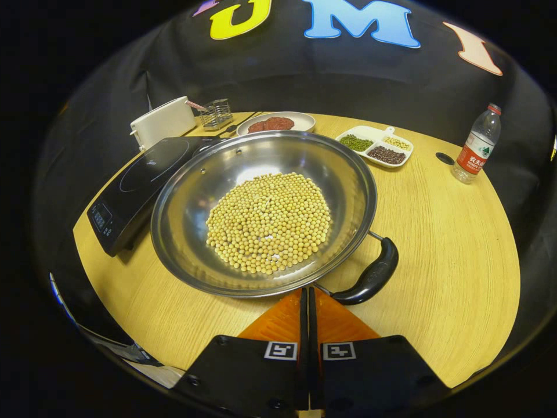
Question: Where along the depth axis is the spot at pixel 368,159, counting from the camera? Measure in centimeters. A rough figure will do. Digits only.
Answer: 33

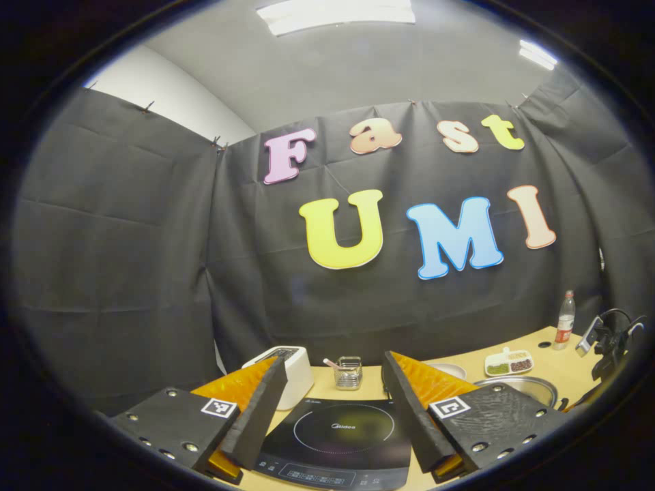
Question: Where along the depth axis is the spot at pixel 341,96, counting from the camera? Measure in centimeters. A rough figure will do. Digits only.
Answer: 212

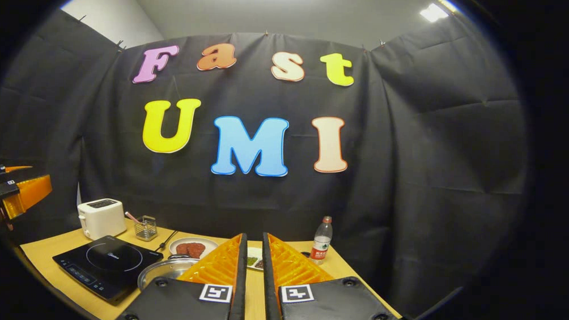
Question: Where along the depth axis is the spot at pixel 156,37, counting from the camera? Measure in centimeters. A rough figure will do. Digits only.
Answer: 143

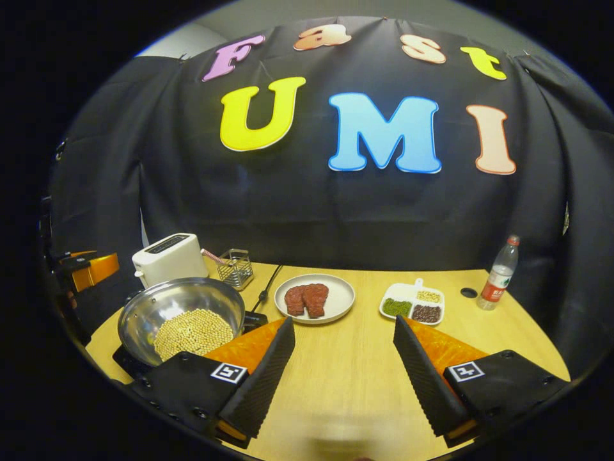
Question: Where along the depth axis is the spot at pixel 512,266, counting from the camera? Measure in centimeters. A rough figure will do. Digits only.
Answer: 29

